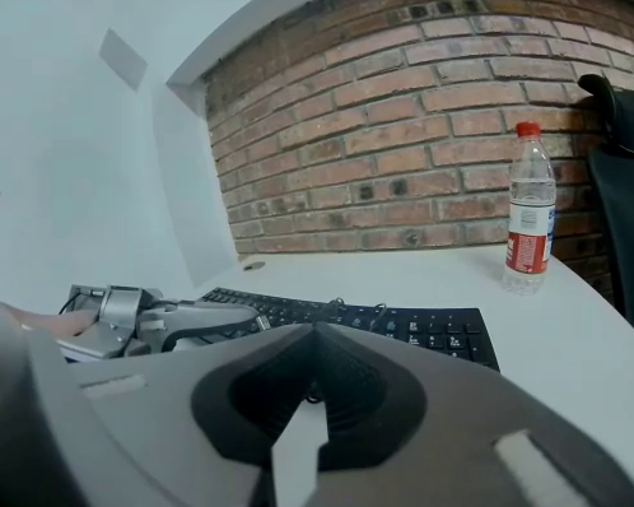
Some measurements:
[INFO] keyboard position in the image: (420, 324)
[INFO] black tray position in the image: can't see any black tray
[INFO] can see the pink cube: N
